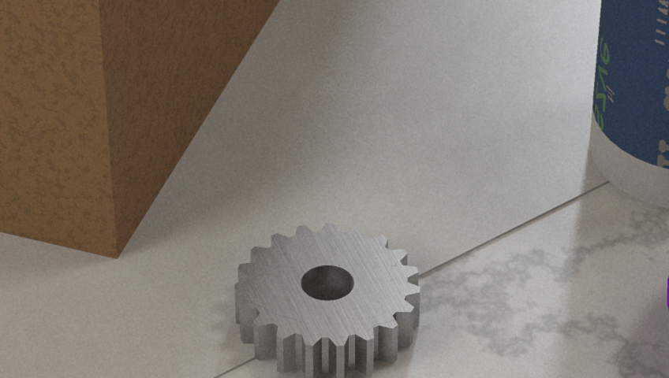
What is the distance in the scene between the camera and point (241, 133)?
0.767 m

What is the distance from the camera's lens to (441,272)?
71.8cm

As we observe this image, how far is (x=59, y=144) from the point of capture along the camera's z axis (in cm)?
70.0

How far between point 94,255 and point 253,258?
2.01 inches

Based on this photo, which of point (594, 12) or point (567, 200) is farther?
point (594, 12)

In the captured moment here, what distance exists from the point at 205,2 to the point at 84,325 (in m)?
0.113

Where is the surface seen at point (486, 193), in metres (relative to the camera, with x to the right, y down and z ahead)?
(0.046, 0.001, 0.745)

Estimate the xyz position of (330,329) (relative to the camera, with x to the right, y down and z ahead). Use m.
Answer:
(-0.001, 0.039, 0.678)

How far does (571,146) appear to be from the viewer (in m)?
0.762

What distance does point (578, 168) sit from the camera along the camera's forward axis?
75.4 cm

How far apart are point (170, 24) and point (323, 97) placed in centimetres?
7.7

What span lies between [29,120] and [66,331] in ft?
0.201

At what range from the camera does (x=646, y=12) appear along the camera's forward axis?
0.701 m

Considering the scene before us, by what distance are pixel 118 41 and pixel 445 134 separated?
0.421ft

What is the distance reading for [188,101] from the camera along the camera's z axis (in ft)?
2.470

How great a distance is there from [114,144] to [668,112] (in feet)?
0.529

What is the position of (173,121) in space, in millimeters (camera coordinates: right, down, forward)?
(-49, -20, 743)

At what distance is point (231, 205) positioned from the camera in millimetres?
740

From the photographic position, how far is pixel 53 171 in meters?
0.708

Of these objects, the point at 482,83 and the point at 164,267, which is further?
the point at 482,83

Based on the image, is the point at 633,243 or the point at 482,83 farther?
the point at 482,83
